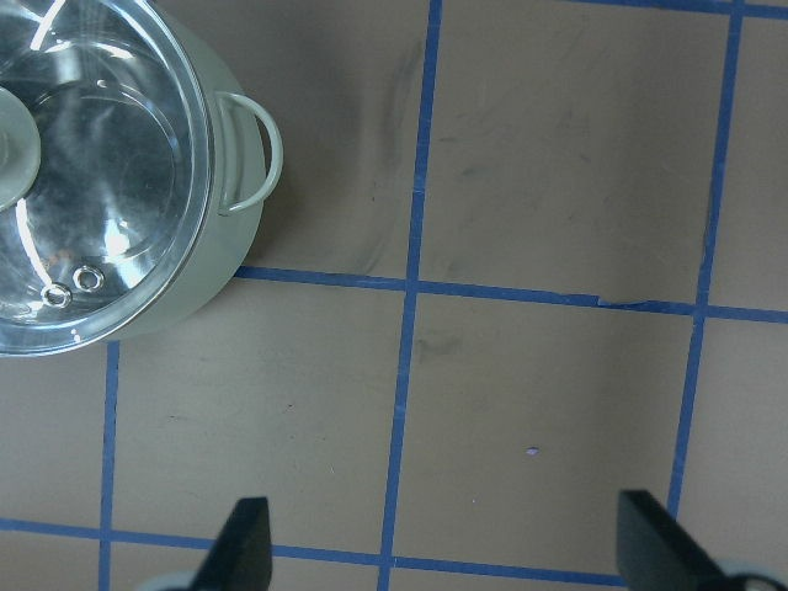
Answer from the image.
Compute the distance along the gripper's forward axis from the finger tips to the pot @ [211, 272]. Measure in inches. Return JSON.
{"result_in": 9.0}
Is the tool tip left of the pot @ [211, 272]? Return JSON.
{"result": false}
